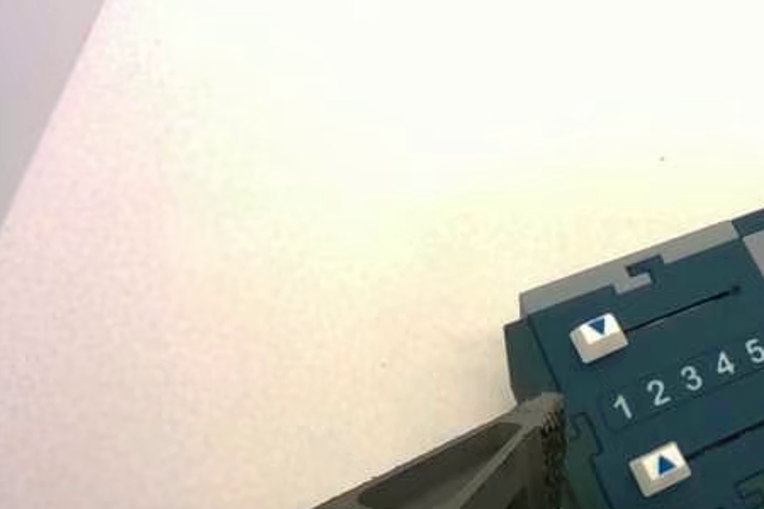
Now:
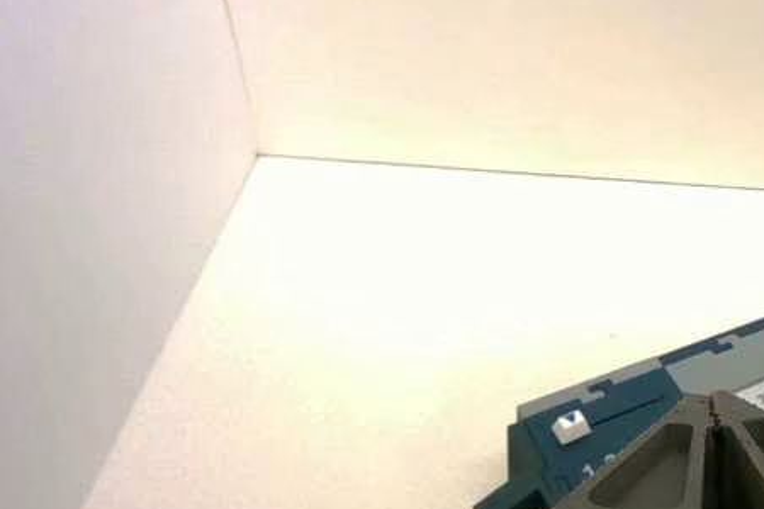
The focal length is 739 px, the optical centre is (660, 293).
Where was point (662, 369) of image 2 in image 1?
[739, 240]
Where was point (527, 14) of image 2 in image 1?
out of view
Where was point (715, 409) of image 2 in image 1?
on the gripper
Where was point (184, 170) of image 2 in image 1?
out of view
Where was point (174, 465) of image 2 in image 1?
[60, 323]
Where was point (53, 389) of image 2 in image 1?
out of view
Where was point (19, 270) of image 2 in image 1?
out of view
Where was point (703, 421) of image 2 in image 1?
on the gripper
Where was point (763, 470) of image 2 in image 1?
on the gripper
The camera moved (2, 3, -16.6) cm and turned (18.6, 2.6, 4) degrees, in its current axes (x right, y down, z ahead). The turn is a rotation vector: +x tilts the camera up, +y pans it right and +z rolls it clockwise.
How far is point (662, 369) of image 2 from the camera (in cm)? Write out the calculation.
In image 1: (739, 240)
Lens distortion: small
Corrected for the turn = (739, 240) rotated by (-18.6, -2.6, -4) degrees = (711, 479)
Disparity in y = 479 - 369 = 110 px
Pixels from centre = 479 - 293 = 186 px
Depth = (focal length * move down - pixels from centre * move ahead) / disparity = (739 * 3 - 186 * (-16.6)) / 110 = (2217 - (-3087.6)) / 110 = 5304.6 / 110 = 48.2 cm
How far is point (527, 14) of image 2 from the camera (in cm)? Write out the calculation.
In image 1: out of view, so can't triangulate
Depth by eye ≈ 63.7 cm
